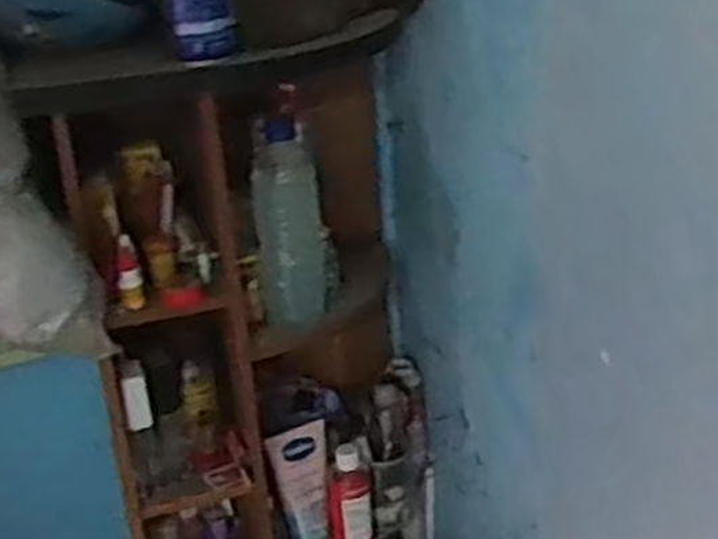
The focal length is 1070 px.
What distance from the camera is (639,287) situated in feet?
2.737

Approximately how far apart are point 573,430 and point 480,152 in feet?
0.971

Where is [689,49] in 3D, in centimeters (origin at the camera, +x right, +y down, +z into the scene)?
(22.1, -14.7, 70.3)

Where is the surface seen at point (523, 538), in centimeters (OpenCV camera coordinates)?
(18.0, 29.6, 117.4)

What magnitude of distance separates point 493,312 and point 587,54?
0.371 m

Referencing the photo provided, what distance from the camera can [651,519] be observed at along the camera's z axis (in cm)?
86.4

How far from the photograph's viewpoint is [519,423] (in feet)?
3.703

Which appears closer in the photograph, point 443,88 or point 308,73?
point 443,88

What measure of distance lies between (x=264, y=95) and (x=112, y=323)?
31.1cm

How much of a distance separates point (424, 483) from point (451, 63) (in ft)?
2.027

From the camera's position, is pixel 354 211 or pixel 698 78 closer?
pixel 698 78

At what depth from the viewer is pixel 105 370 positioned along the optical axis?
1.081 metres

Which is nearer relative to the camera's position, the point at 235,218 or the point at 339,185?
the point at 235,218

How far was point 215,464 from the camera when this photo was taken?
1.211 meters

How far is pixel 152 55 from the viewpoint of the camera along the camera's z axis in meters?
0.989

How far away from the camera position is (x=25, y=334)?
0.974 meters

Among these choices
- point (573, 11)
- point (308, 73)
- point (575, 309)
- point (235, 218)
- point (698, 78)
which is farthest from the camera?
point (308, 73)

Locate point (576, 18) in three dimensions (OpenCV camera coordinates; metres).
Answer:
(0.174, -0.201, 0.849)

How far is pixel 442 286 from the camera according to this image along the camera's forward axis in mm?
1283

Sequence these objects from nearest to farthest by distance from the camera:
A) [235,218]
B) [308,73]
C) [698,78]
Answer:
[698,78]
[235,218]
[308,73]

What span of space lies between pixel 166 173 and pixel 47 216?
0.721ft

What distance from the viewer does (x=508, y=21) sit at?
0.970 m

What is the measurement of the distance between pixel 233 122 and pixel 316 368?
1.119 ft
